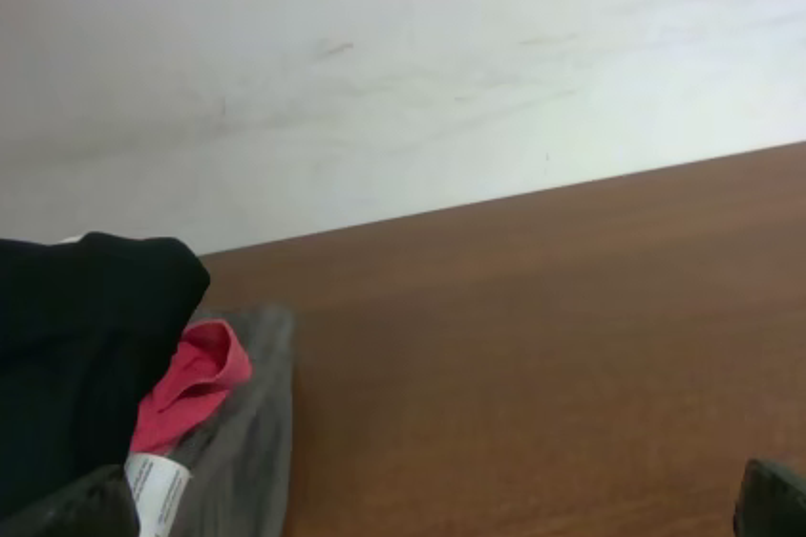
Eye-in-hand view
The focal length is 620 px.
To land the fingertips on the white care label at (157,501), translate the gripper 109 millimetres to the left, 110 millimetres down and 104 millimetres forward.
